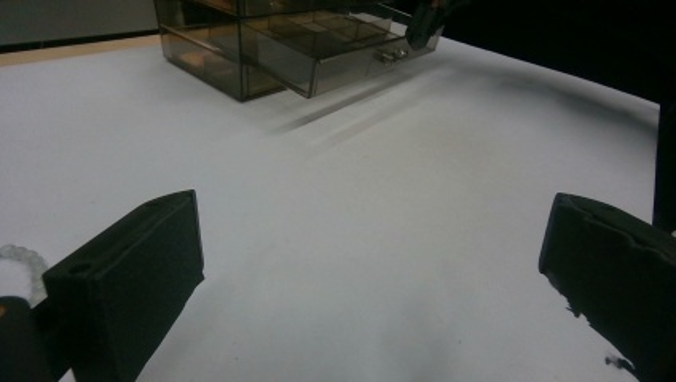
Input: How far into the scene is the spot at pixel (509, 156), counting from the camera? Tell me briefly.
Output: The z-distance from the camera to the spot at pixel (509, 156) is 29.9 cm.
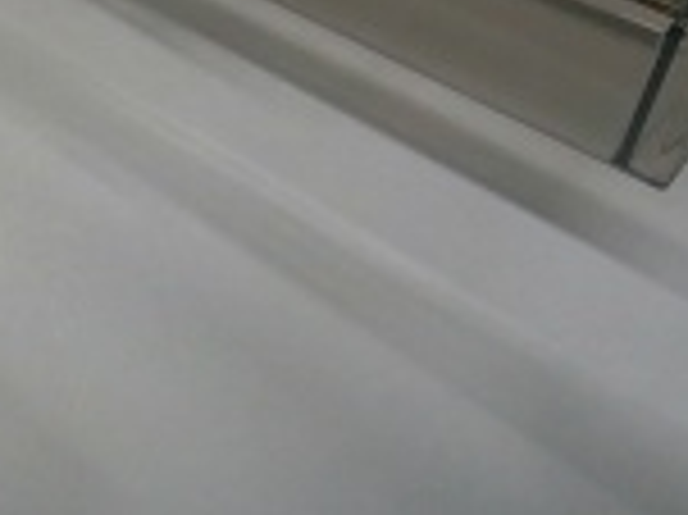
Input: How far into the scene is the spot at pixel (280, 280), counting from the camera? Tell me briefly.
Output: The z-distance from the camera to the spot at pixel (280, 280) is 17.9 cm.
